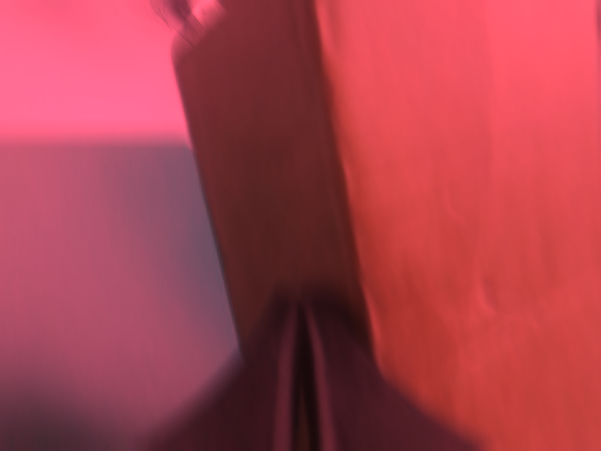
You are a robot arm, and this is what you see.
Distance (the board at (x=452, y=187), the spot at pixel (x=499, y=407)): 65 millimetres.
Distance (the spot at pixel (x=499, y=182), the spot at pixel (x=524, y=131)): 16 millimetres.
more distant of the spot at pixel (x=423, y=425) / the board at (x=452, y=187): The board at (x=452, y=187).
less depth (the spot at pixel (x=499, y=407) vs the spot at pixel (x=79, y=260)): The spot at pixel (x=499, y=407).
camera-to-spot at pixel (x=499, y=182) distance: 123 millimetres.
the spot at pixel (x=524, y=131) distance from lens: 126 millimetres.
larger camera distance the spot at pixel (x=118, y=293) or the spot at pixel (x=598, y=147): The spot at pixel (x=118, y=293).
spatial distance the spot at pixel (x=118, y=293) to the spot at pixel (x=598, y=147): 418 millimetres.
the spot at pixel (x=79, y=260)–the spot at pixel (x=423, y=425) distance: 438 millimetres.
